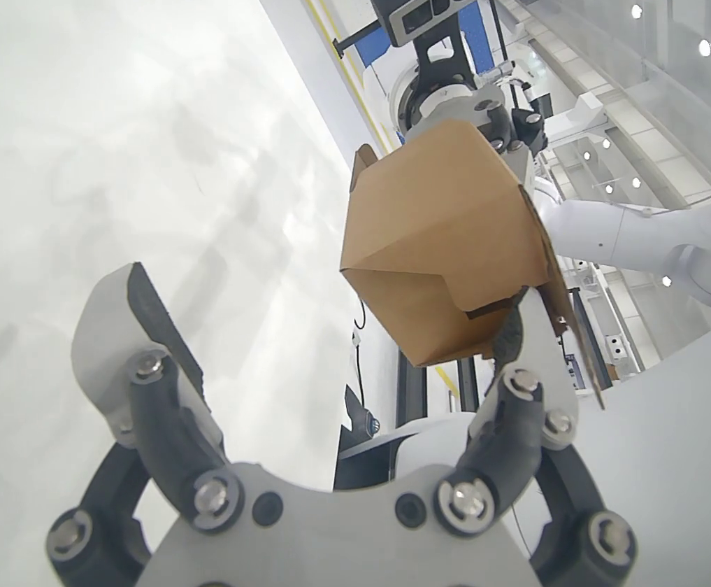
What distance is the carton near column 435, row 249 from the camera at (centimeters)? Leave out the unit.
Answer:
12.7
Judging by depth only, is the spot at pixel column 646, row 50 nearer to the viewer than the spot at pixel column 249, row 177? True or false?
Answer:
false
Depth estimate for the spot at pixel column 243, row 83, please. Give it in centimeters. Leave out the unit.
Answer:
36.4
